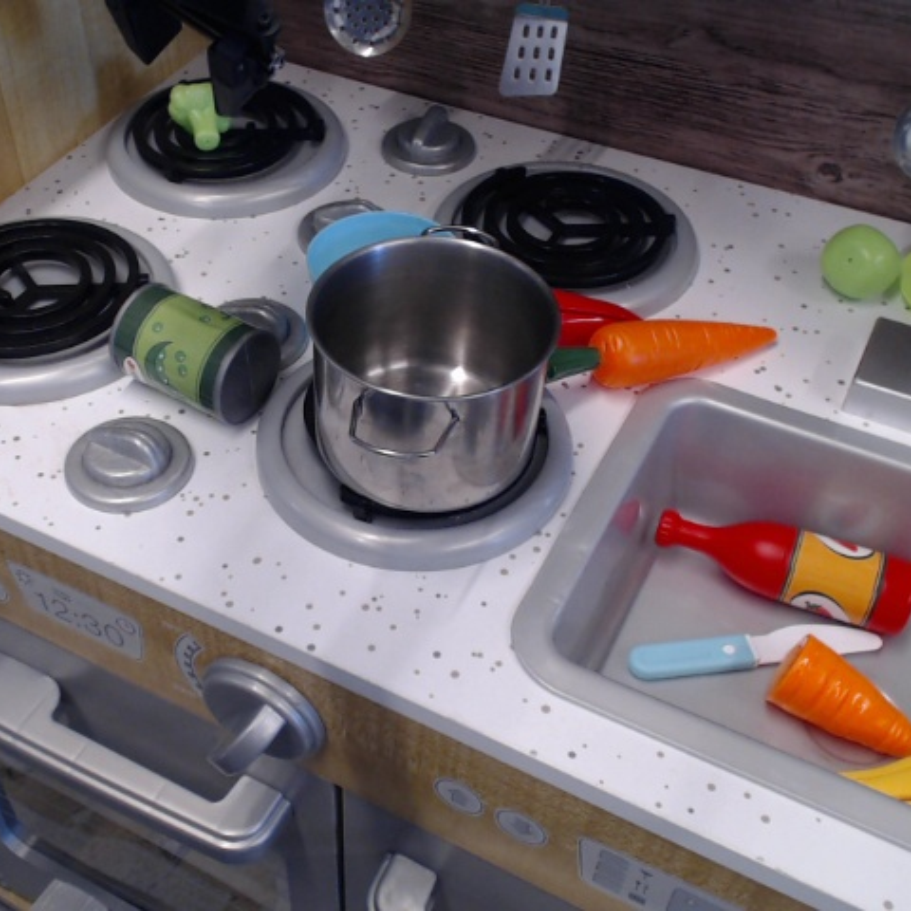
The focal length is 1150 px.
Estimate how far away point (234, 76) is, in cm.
47.9
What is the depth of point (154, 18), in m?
0.517
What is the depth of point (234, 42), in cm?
47.0
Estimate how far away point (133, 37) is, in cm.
51.4
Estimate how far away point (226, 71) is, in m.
0.476
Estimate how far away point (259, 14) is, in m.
0.458
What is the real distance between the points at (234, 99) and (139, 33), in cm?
6.0
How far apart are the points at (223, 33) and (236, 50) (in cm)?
1.3
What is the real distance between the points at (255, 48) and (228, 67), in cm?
1.4
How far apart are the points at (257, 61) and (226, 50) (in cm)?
1.3
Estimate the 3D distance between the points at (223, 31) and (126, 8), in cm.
5.1
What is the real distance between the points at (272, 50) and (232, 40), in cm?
1.7
